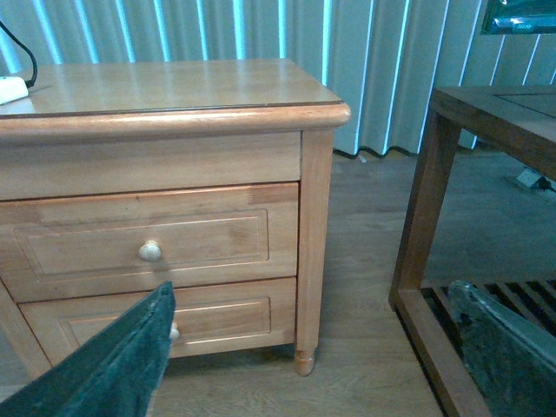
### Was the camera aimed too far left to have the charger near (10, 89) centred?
No.

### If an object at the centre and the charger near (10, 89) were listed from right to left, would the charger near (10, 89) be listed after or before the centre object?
After.

